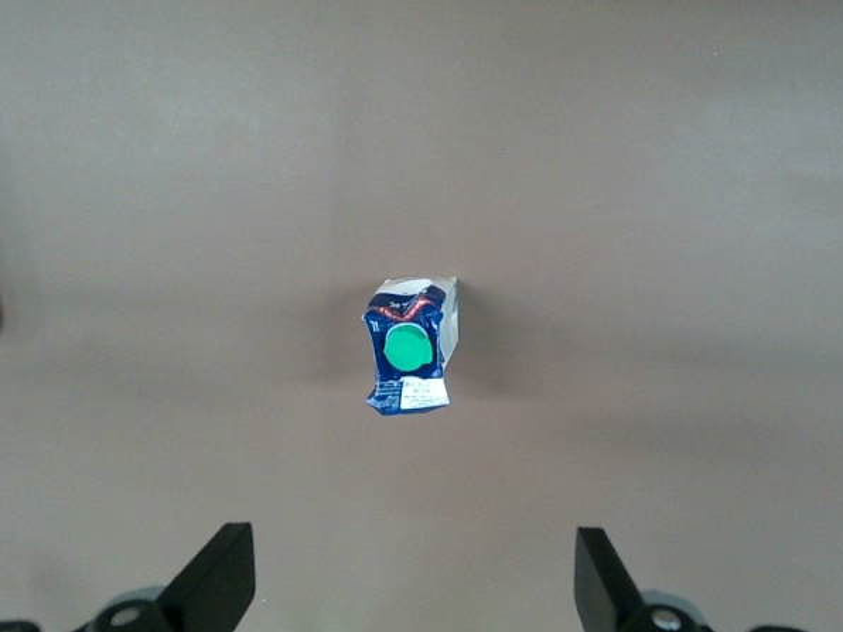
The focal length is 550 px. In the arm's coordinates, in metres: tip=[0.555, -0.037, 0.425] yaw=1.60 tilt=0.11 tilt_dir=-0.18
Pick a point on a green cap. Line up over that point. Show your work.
Green cap: pixel (406, 347)
Going straight down, the gripper lands at: (444, 352)
Error right in the image ~ -0.027 m
Error up in the image ~ 0.006 m
Image right, in the arm's axes = (cos(yaw), sin(yaw)) = (cos(1.60), sin(1.60)) = (-0.029, 1.000)
Image up, in the arm's axes = (-sin(yaw), cos(yaw)) = (-1.000, -0.029)
Move = error right * image right + error up * image up = -0.027 * (-0.029, 1.000) + 0.006 * (-1.000, -0.029) = (-0.005, -0.027) m
Target = tip + move = (0.555, -0.037) + (-0.005, -0.027) = (0.550, -0.064) m
Distance to move = sqrt((-0.005)**2 + (-0.027)**2) = 0.027 m
Lined up before moving (within 0.02 m)? 0.027 >= 0.02, so no
